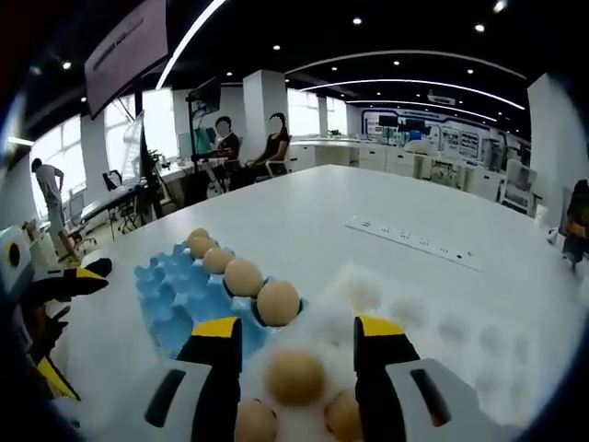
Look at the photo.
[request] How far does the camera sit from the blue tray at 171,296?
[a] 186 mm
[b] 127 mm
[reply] a
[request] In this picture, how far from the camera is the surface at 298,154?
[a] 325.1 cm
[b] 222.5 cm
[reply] a
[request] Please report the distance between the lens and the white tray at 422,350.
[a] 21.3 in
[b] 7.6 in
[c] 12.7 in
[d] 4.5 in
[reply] d
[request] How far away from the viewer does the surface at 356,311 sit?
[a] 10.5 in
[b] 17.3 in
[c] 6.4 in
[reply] c
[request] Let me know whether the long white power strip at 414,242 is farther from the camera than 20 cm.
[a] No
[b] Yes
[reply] b
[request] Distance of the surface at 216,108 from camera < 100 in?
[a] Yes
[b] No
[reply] a
